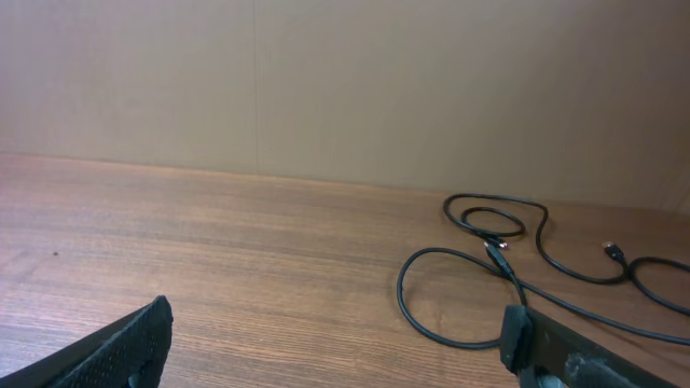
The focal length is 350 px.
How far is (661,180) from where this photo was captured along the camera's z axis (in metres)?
0.569

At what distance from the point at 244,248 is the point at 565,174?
53.0 cm

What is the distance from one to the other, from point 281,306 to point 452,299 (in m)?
0.180

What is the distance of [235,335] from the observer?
0.317m

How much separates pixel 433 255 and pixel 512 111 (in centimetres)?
28.2

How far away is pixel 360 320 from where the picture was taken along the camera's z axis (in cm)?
34.0

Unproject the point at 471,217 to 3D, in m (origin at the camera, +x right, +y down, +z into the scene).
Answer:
(0.201, 0.038, 0.541)

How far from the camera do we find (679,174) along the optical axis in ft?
1.839

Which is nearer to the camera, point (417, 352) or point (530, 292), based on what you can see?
point (417, 352)

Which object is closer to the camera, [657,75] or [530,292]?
[530,292]

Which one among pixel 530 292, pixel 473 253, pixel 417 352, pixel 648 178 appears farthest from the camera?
pixel 648 178

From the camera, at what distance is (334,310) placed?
1.150ft

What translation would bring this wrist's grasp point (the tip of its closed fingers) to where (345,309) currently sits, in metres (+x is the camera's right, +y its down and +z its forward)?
(0.004, 0.083, 0.258)

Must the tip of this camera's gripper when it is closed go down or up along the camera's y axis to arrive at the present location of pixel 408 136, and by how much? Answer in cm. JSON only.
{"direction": "up", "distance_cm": 13.0}

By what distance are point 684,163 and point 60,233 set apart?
36.29 inches

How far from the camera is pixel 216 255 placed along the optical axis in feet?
1.385

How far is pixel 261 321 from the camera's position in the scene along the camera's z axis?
0.333 metres

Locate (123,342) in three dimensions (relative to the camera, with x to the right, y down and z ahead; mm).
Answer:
(-46, 32, 74)

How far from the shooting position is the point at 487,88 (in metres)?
0.544

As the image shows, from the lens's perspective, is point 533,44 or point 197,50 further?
point 197,50

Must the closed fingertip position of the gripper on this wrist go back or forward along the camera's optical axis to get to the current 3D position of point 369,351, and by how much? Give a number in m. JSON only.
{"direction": "forward", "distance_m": 0.213}

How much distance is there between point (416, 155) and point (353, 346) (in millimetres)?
374

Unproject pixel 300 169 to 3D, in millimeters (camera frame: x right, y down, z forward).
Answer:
(-76, -42, 640)

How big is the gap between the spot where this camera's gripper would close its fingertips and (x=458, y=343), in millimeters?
269

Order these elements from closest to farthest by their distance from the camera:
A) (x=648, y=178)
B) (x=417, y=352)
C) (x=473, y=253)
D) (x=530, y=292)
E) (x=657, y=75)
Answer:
(x=417, y=352), (x=530, y=292), (x=473, y=253), (x=657, y=75), (x=648, y=178)

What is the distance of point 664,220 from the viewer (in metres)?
0.559

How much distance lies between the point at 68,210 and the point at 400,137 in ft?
1.697
